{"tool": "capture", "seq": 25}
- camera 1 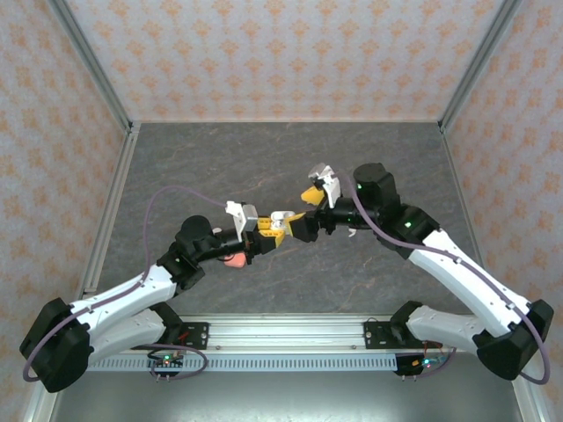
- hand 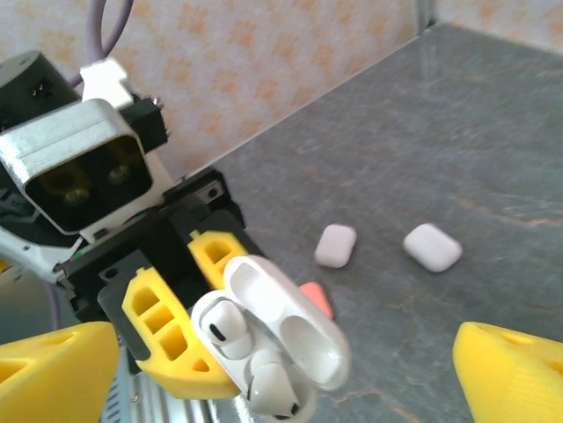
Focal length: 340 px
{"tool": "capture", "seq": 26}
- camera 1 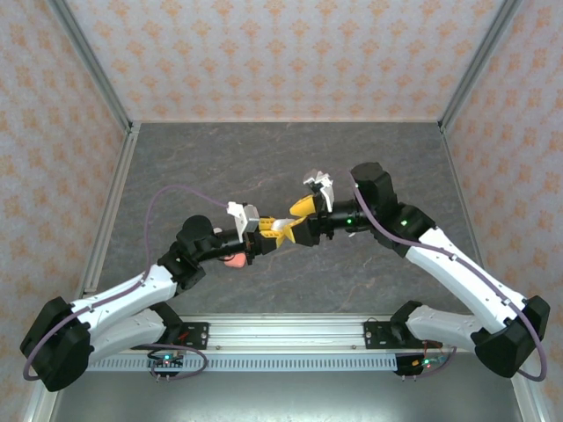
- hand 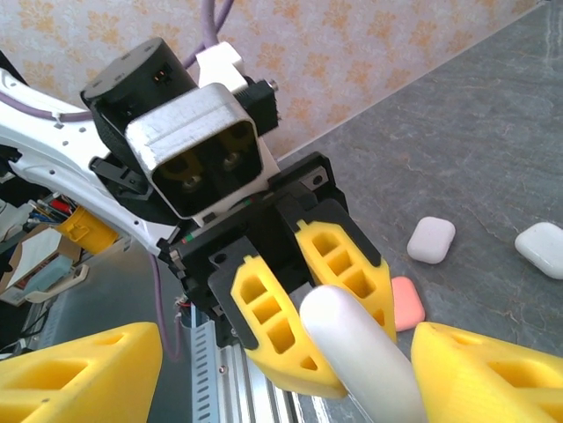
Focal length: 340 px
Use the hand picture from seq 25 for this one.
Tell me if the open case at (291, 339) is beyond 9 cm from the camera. yes
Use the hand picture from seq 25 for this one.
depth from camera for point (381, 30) ~76.9 cm
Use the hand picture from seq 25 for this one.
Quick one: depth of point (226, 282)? ~13.7 cm
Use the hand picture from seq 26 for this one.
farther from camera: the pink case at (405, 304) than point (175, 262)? yes
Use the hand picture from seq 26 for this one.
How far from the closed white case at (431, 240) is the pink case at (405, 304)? ~8.5 cm
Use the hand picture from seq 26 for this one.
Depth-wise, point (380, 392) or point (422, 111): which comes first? point (380, 392)
